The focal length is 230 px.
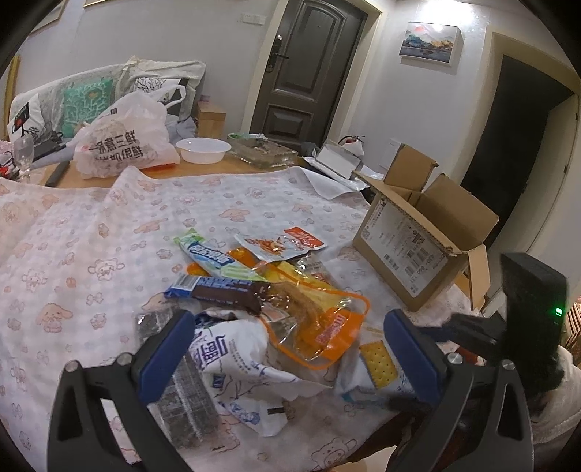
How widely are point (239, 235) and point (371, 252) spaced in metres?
0.197

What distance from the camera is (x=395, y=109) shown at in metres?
1.634

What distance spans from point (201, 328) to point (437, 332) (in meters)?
0.218

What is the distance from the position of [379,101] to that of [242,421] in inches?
93.18

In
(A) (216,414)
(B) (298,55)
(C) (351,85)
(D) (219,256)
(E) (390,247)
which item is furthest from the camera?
(C) (351,85)

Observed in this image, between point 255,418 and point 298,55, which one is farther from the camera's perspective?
point 298,55

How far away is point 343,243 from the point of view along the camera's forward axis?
36.2cm

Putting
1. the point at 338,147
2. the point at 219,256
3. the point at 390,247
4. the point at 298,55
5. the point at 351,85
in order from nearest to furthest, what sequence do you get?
the point at 219,256
the point at 390,247
the point at 338,147
the point at 298,55
the point at 351,85

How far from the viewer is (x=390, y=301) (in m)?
0.276

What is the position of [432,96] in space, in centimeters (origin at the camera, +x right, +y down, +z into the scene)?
(114.7, -115.0, 127.8)

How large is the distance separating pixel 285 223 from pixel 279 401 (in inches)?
10.84

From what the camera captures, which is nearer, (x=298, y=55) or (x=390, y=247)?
(x=390, y=247)

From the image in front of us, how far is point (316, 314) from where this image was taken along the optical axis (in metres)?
0.172

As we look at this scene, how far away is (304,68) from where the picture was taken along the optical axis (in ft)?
5.620

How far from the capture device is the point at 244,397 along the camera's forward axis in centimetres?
13.1

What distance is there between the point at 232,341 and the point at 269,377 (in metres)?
0.038

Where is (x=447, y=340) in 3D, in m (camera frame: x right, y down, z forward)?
(0.156, 0.101, 0.164)

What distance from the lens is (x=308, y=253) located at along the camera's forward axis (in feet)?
1.011

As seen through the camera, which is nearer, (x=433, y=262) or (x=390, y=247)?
(x=433, y=262)

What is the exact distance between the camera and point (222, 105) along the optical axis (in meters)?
1.490

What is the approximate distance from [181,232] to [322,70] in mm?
2283

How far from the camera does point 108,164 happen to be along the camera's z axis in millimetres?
313

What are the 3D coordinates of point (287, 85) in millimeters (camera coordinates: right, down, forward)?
(-28, -1429, 1784)
